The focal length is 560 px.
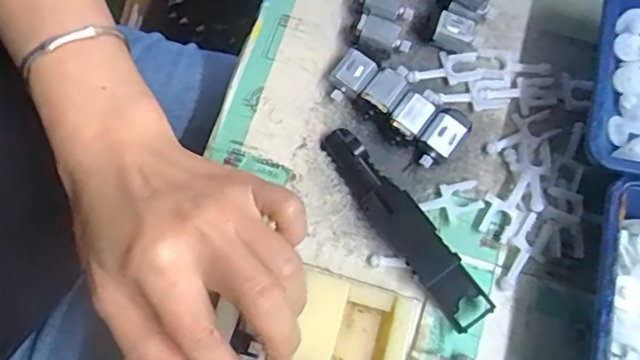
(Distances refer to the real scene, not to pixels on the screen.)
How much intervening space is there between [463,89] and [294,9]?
0.349 feet

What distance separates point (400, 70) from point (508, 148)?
0.236 ft

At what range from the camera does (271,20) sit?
1.059 feet

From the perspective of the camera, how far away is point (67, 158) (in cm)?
24.6

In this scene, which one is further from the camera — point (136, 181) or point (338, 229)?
point (338, 229)

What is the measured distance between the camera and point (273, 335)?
8.09 inches

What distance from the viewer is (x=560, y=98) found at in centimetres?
31.1

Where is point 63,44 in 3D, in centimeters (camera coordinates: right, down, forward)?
(-11.5, -6.1, 25.1)

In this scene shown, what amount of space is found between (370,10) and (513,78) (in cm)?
8.8

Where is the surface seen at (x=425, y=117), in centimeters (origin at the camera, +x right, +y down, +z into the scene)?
(5.5, -3.3, 29.0)

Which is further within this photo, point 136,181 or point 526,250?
point 526,250

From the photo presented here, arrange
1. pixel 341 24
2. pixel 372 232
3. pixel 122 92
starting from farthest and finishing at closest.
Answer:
pixel 341 24, pixel 372 232, pixel 122 92

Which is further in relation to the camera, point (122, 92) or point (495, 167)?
point (495, 167)

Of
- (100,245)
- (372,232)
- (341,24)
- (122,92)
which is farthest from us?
(341,24)

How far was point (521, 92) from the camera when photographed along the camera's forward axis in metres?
0.31

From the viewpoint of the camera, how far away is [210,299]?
22.1 centimetres

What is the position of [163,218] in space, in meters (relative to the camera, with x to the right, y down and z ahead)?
(-0.061, 0.015, 0.217)

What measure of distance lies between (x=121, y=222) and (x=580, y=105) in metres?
0.25

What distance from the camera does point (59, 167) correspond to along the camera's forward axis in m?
0.25

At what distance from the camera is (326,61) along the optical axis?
0.32 metres

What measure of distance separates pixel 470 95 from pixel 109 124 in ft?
0.62

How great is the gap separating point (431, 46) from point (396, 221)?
107 millimetres

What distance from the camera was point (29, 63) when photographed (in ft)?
0.82
